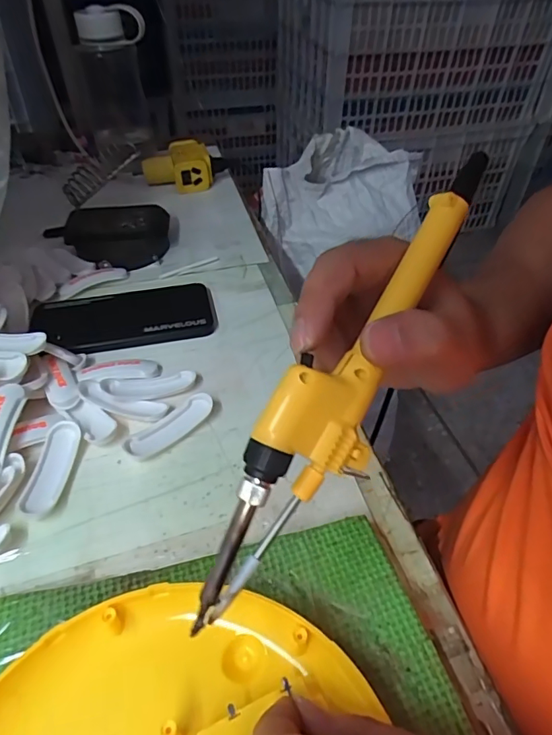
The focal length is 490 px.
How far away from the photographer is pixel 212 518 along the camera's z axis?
0.999 ft

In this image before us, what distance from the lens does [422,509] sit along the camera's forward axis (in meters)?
0.67

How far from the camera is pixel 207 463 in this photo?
336 mm

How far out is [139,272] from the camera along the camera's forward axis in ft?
1.69

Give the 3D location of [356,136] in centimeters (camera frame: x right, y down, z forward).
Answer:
(13.4, -38.6, 81.2)

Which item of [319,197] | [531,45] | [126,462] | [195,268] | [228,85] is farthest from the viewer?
[228,85]

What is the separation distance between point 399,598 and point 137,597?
0.13 m

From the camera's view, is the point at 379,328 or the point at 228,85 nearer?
the point at 379,328

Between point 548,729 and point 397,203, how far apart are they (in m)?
0.67

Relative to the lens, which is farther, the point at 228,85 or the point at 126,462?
the point at 228,85

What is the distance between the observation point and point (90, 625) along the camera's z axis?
8.84 inches

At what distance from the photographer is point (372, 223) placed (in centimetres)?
71.8

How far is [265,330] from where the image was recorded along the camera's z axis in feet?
1.46

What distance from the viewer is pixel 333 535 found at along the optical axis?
0.28 m

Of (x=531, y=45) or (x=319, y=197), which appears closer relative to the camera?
(x=319, y=197)

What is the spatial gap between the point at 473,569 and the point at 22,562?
0.26m

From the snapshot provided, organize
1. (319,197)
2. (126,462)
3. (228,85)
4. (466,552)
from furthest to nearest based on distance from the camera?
(228,85) > (319,197) > (126,462) > (466,552)

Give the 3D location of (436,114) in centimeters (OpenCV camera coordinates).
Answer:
(56.0, -88.2, 169.1)

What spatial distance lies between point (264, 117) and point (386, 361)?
2276mm

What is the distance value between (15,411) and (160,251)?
258 mm

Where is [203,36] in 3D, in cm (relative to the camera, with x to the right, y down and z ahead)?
(-27.0, -123.6, 181.2)

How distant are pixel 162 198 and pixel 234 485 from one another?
0.45 m

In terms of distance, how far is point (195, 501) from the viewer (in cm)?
31.5
